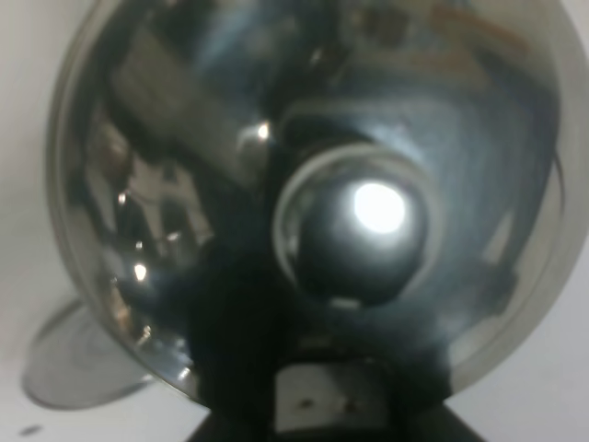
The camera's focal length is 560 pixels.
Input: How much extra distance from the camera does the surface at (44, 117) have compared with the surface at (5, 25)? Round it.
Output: 3 cm
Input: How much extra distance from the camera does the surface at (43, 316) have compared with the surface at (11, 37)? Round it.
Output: 9 cm
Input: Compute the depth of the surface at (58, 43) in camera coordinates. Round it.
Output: 18 cm
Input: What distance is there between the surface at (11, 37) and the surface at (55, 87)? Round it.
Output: 2 cm
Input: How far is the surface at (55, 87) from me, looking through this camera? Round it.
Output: 19 cm
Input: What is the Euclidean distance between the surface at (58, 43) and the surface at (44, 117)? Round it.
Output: 3 cm
